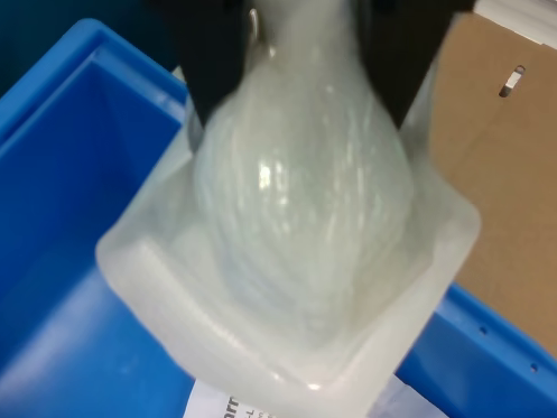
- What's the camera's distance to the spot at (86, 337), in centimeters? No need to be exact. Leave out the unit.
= 32
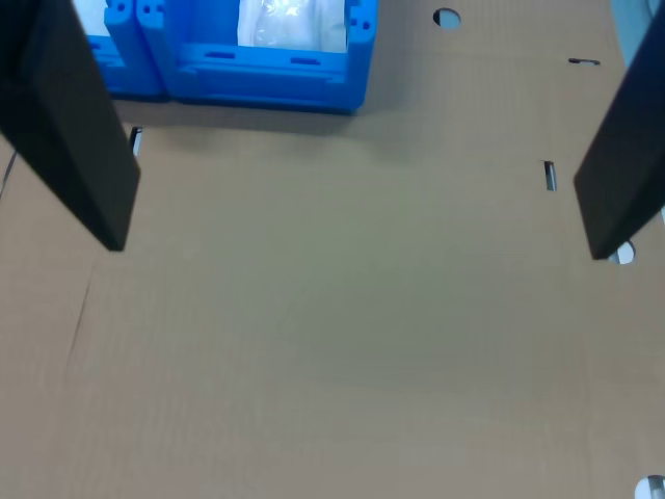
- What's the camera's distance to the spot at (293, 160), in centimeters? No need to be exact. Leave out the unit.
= 48
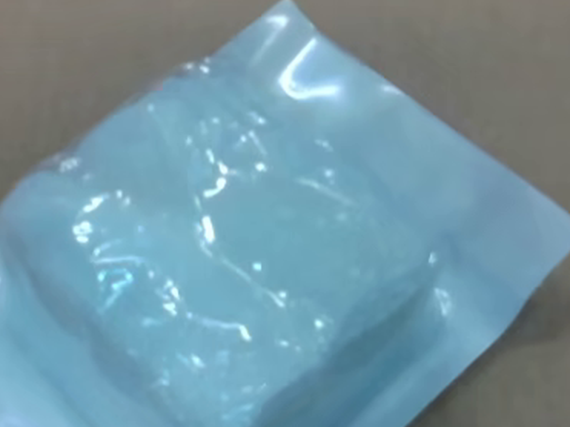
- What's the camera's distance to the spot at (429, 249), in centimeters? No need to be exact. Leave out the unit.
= 13
